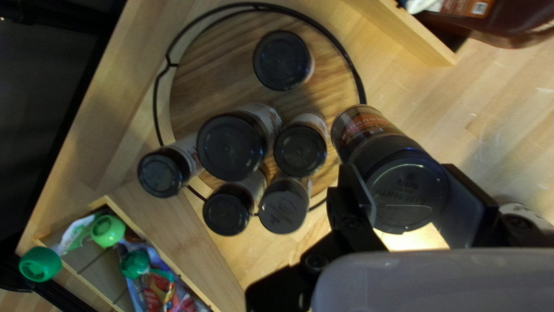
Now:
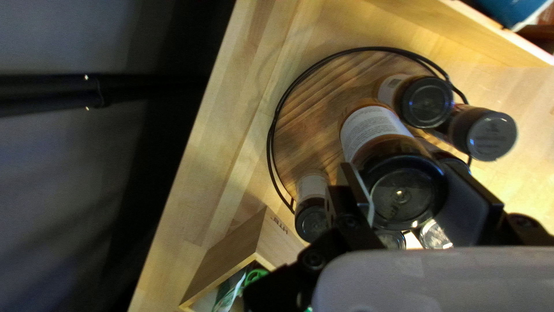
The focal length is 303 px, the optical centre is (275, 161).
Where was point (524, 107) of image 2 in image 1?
[438, 115]
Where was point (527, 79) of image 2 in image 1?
[447, 84]
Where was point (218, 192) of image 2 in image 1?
[117, 136]
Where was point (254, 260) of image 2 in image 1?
[106, 205]
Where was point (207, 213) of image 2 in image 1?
[104, 157]
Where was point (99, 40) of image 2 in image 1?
out of view
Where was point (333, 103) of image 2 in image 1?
[234, 63]
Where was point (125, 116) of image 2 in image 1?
[62, 46]
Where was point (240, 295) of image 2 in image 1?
[74, 233]
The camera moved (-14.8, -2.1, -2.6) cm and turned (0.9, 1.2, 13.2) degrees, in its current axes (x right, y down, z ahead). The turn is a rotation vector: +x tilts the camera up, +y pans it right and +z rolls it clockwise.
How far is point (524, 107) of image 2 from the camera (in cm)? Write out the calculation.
In image 1: (438, 115)
Lens distortion: small
Without the rotation = (438, 115) rotated by (-0.9, -1.2, -13.2) degrees = (415, 86)
Disparity in x = 415 - 524 = -109 px
Pixels from centre = 415 - 275 = 140 px
Depth = (focal length * move right - pixels from centre * move ahead) / disparity = (303 * (-14.8) - 140 * (-2.6)) / (-109) = (-4484.4 - (-364)) / (-109) = -4120.4 / (-109) = 37.8 cm
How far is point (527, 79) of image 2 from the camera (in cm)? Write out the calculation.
In image 1: (447, 84)
Lens distortion: small
Without the rotation = (447, 84) rotated by (-0.9, -1.2, -13.2) degrees = (417, 54)
Disparity in x = 417 - 527 = -110 px
Pixels from centre = 417 - 275 = 142 px
Depth = (focal length * move right - pixels from centre * move ahead) / disparity = (303 * (-14.8) - 142 * (-2.6)) / (-110) = (-4484.4 - (-369.2)) / (-110) = -4115.2 / (-110) = 37.4 cm
